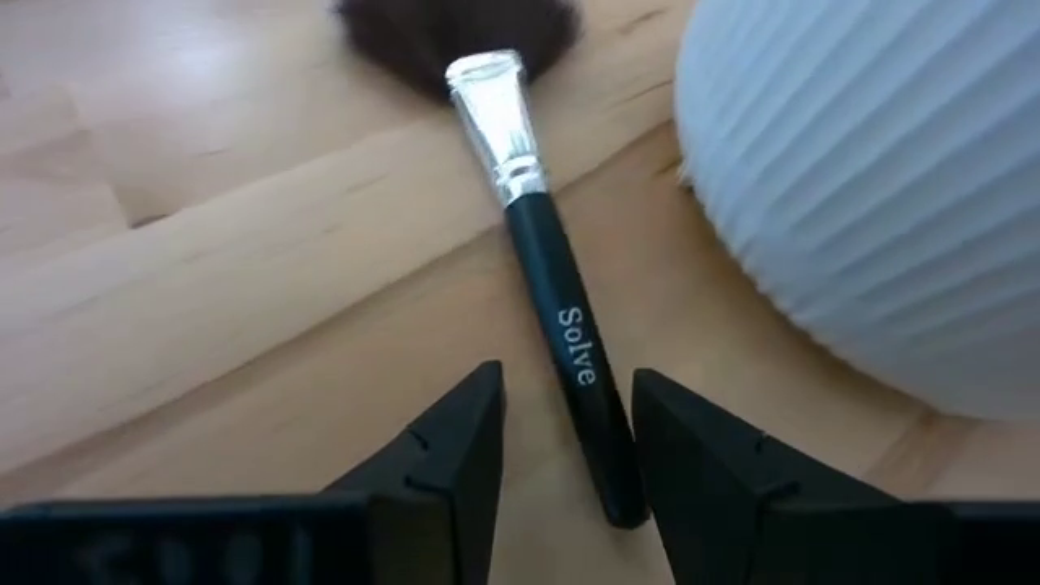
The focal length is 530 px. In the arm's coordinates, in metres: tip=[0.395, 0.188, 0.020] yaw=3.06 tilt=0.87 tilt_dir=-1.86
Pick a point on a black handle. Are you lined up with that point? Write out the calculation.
Black handle: at (545, 277)
Going straight down, the gripper lands at: (573, 388)
Offset right in the picture ≈ -0.007 m
Offset up in the picture ≈ 0.022 m
Picture right, in the arm's axes = (cos(yaw), sin(yaw)) = (cos(3.06), sin(3.06)) = (-0.997, 0.082)
Picture up, in the arm's axes = (-sin(yaw), cos(yaw)) = (-0.082, -0.997)
Move = offset right × picture right + offset up × picture up = -0.007 × (-0.997, 0.082) + 0.022 × (-0.082, -0.997) = (0.005, -0.023) m
New position = tip + move = (0.395, 0.188) + (0.005, -0.023) = (0.400, 0.165) m
Distance to move = √(0.005² + (-0.023)²) = 0.024 m
Lined up (within 0.02 m)? 0.024 ≥ 0.02, so no
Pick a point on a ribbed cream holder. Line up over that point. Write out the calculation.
Ribbed cream holder: at (878, 195)
Going straight down, the gripper lands at: (573, 388)
Offset right in the picture ≈ 0.036 m
Offset up in the picture ≈ 0.018 m
Picture right, in the arm's axes = (cos(yaw), sin(yaw)) = (cos(3.06), sin(3.06)) = (-0.997, 0.082)
Picture up, in the arm's axes = (-sin(yaw), cos(yaw)) = (-0.082, -0.997)
Move = offset right × picture right + offset up × picture up = 0.036 × (-0.997, 0.082) + 0.018 × (-0.082, -0.997) = (-0.037, -0.015) m
New position = tip + move = (0.395, 0.188) + (-0.037, -0.015) = (0.358, 0.173) m
Distance to move = √((-0.037)² + (-0.015)²) = 0.040 m
Lined up before moving (within 0.02 m)? 0.040 ≥ 0.02, so no
